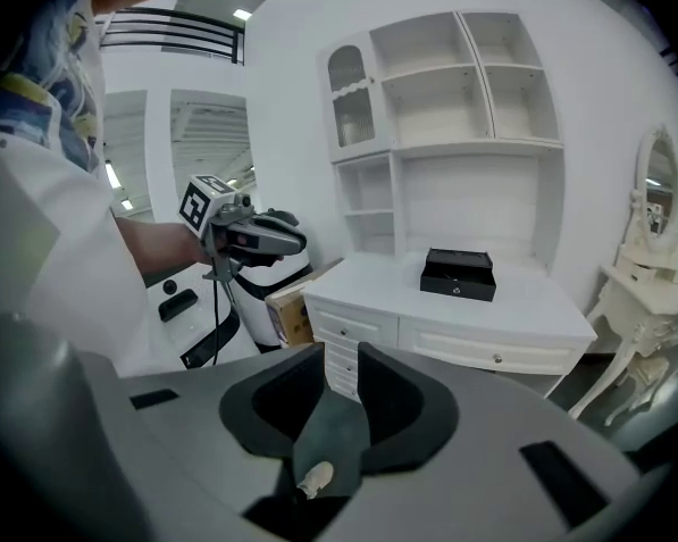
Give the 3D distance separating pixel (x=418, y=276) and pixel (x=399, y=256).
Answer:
About 18.1 cm
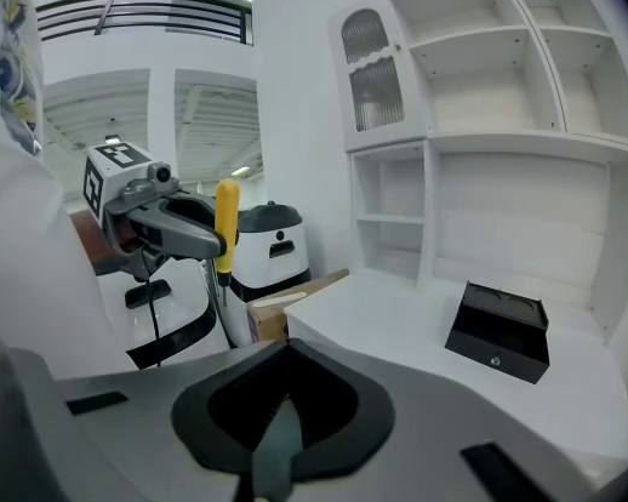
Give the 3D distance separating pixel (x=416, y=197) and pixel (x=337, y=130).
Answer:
About 56.1 cm
